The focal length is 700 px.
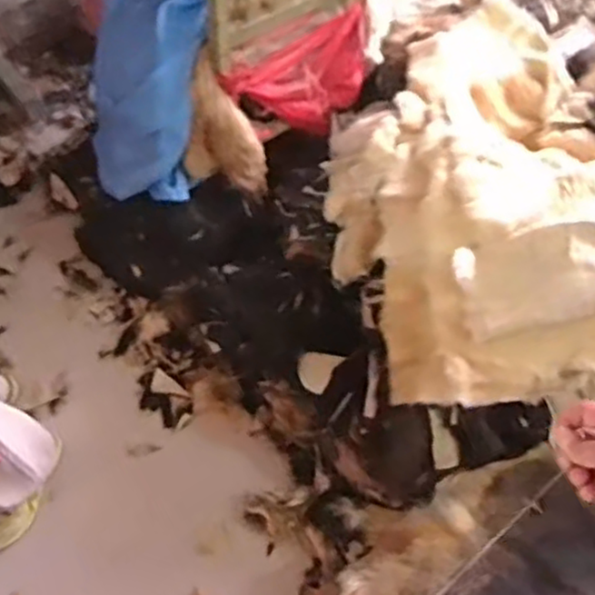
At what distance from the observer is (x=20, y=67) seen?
1.843 metres

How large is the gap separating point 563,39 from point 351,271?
97.3cm

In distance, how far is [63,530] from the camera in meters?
1.282

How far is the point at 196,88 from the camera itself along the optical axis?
4.338ft

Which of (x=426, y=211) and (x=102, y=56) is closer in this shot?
(x=426, y=211)

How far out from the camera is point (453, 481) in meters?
1.226

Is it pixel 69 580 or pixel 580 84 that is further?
pixel 580 84

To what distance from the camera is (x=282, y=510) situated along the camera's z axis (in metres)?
1.295

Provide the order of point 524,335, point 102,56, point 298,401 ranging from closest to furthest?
point 524,335 < point 298,401 < point 102,56

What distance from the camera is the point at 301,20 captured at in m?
1.329

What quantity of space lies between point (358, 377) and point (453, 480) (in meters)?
0.242

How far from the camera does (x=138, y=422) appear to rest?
1.390 meters

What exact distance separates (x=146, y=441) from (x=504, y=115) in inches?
38.61

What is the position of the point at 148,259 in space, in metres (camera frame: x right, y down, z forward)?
(-0.320, -0.082, 1.476)

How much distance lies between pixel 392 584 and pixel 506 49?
3.532ft

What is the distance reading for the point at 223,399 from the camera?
1414 mm

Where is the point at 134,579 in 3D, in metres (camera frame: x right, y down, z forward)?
(-0.294, 0.507, 1.249)

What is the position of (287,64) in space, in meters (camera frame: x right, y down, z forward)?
(-0.021, -0.456, 1.361)

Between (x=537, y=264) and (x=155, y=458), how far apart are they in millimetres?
789

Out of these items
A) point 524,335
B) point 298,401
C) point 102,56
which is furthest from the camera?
point 102,56

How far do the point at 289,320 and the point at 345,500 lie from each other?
0.343 m

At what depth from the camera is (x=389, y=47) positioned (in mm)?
1543

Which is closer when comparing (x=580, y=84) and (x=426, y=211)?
(x=426, y=211)
